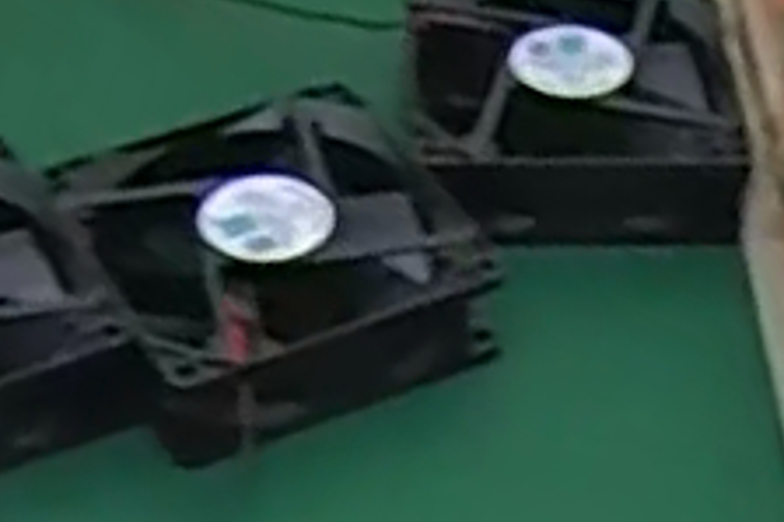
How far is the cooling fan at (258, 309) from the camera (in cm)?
44.2
